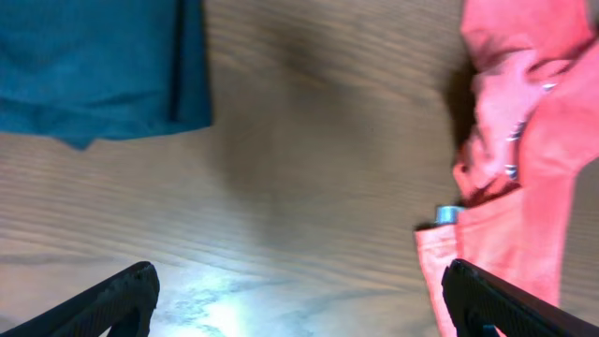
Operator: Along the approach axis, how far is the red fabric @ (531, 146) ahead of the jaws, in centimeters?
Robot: 23 centimeters ahead.
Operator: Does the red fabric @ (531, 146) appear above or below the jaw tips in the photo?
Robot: The red fabric @ (531, 146) appears above the jaw tips in the photo.
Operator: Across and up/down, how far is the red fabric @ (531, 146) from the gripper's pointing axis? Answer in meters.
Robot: You'd move 0.24 meters to the right and 0.05 meters down.
